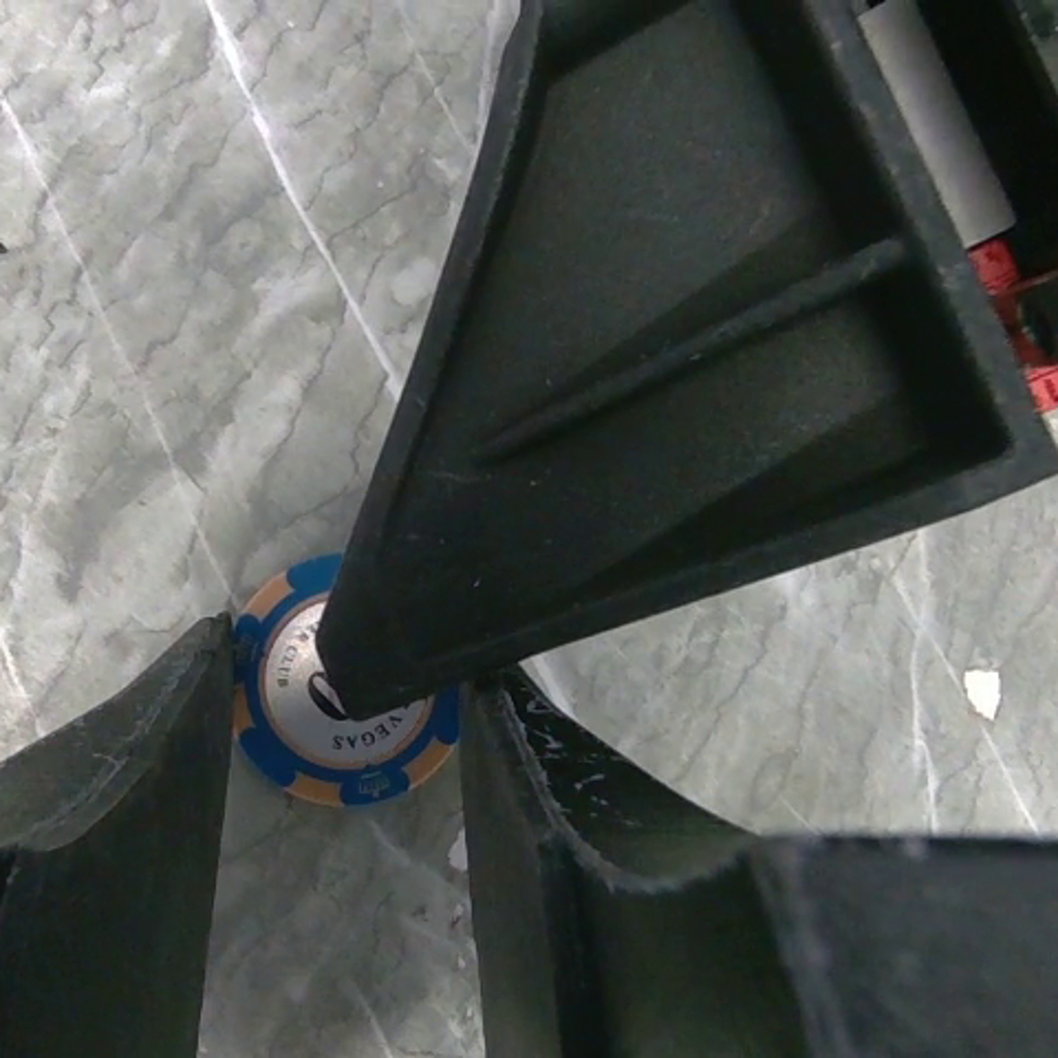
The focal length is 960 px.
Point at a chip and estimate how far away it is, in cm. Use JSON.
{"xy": [344, 761], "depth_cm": 15.1}
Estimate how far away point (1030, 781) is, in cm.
18.1
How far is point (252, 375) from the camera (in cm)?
16.3
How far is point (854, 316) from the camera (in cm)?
9.5
